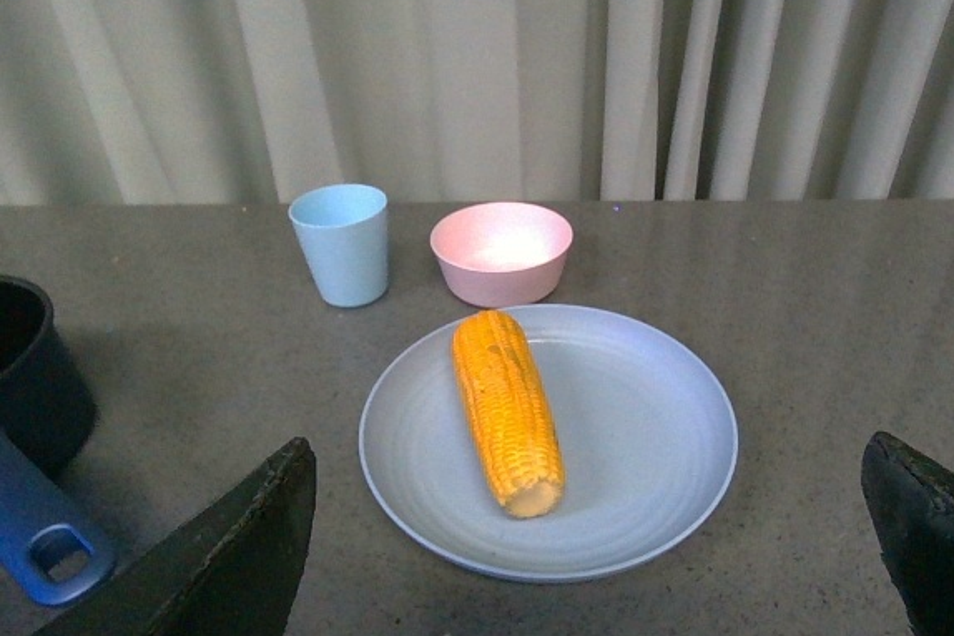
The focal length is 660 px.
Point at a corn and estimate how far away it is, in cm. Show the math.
Pixel: (504, 397)
Edge pixels: (468, 425), (547, 403)
Size in the image = √((547 - 468)² + (425 - 403)²) = 82 px
Physical size ≈ 4.6 cm
Distance = focal length · physical size / size in the image = 660 · 4.6 / 82 = 37.0 cm
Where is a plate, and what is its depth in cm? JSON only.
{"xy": [644, 417], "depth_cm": 42.4}
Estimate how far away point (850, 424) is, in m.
0.43
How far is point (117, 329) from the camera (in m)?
0.52
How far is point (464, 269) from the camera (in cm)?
51.3
